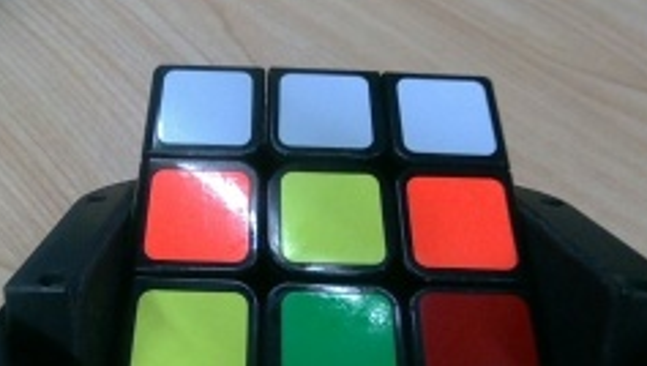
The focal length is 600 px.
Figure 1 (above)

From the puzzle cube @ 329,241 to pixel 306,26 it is 110 millimetres.
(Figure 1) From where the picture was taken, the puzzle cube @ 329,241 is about 85 millimetres away.
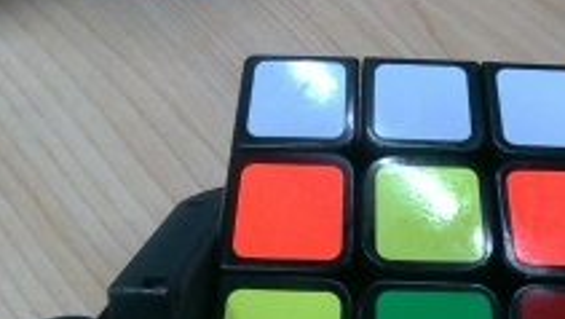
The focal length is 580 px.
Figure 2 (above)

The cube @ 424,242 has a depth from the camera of 67 millimetres.
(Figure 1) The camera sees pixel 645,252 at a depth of 153 millimetres.
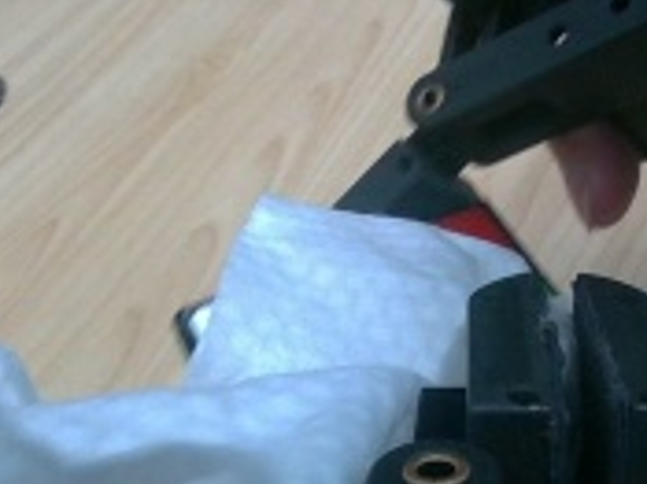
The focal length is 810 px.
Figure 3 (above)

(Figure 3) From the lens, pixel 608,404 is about 74 millimetres away.
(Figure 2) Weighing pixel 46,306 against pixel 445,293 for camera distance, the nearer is pixel 445,293.
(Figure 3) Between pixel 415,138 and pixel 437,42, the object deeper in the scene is pixel 437,42.
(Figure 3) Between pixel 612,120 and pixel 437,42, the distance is 236 millimetres.
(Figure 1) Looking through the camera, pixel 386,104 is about 99 millimetres away.
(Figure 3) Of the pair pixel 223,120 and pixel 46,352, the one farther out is pixel 223,120.
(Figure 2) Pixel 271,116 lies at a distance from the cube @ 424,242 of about 27 millimetres.
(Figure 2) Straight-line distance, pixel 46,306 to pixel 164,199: 42 millimetres.
